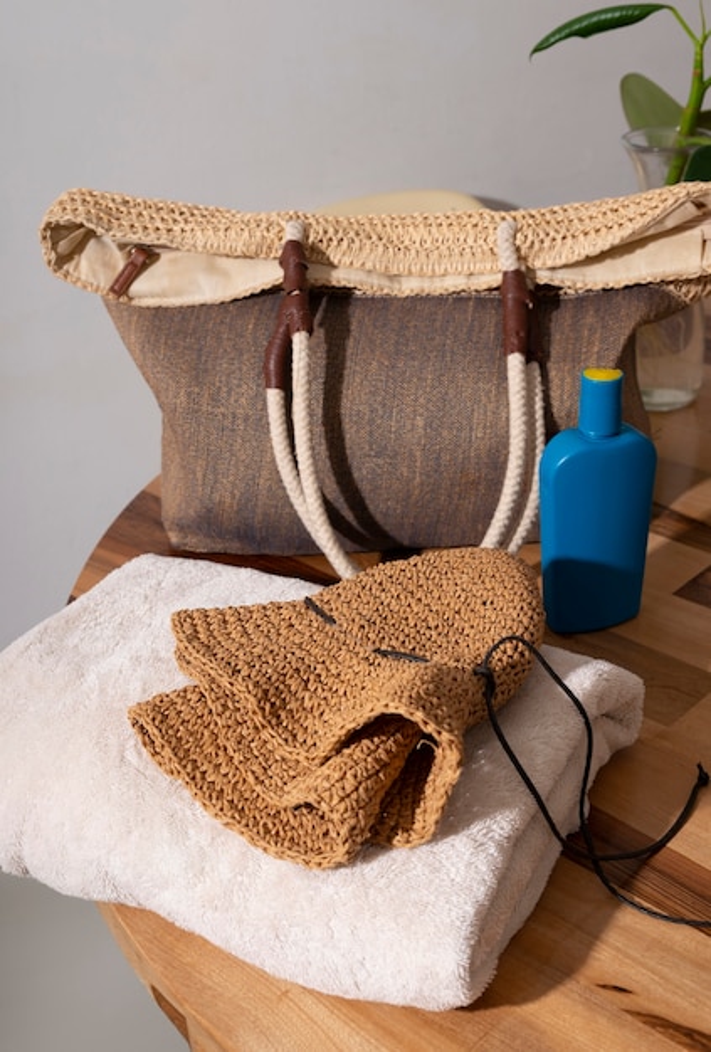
In the real world, the longest dimension of the blue plastic bottle at (x=594, y=513) is about 0.19 m.
Measured along its longest side, the brown leather handle strap at (x=288, y=316) is about 0.11 m.
To fit around the blue plastic bottle at (x=594, y=513), the fingers should spread 0.07 m.
